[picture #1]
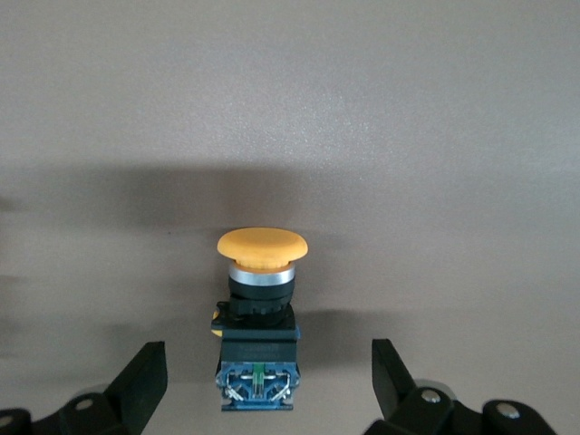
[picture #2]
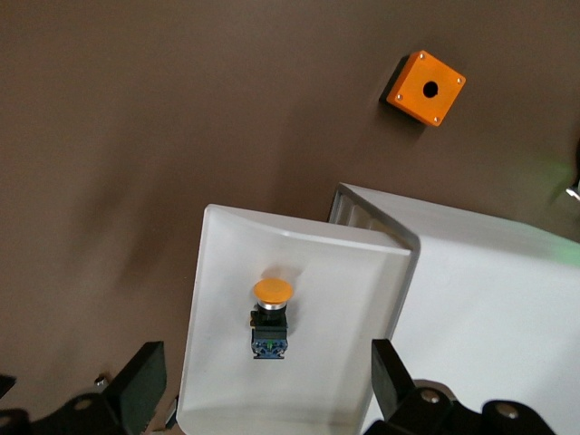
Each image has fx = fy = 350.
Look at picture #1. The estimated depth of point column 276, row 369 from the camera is 6.3in.
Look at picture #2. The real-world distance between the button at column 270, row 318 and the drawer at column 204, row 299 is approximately 2.7in.
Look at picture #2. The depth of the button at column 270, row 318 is 13.8in.
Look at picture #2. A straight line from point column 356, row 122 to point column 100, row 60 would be 14.7in long.
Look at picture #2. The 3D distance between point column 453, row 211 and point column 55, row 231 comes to 24.6in.
